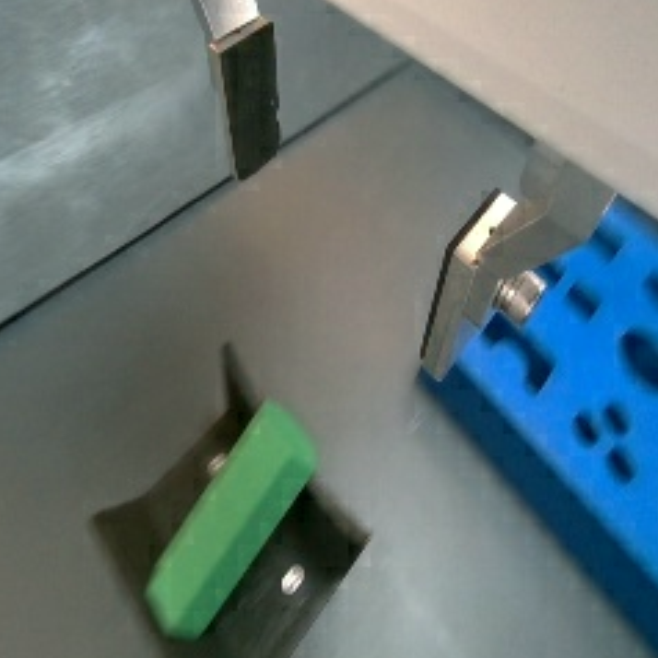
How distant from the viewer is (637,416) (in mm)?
314

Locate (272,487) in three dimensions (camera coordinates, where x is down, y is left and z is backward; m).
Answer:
(0.061, 0.029, -0.222)

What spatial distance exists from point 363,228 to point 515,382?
181 mm

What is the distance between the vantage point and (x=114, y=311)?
34.4cm

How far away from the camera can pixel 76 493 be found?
0.283m

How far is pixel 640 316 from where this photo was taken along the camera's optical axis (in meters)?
0.356

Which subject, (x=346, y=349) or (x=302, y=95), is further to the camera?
(x=302, y=95)

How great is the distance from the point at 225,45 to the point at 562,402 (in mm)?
286

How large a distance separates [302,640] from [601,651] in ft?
0.657

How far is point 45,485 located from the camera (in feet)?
0.926

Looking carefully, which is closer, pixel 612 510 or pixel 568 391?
pixel 612 510

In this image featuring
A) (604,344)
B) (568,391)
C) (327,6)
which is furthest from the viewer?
(327,6)

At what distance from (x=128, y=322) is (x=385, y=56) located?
38.7 centimetres

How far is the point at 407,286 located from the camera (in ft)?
1.310

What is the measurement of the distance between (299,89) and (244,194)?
11.4cm

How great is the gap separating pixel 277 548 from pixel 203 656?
2.53 inches

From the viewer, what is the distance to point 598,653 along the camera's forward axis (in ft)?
0.956

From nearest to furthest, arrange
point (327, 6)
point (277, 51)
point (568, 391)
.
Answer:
point (568, 391)
point (277, 51)
point (327, 6)

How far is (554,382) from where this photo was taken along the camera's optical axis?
0.316 metres

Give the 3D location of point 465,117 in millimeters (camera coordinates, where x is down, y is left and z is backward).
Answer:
(-192, -165, -521)

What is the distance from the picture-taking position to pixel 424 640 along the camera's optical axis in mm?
279

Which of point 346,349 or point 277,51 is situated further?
point 277,51

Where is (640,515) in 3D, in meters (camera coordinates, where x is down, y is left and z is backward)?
(0.090, -0.201, -0.282)
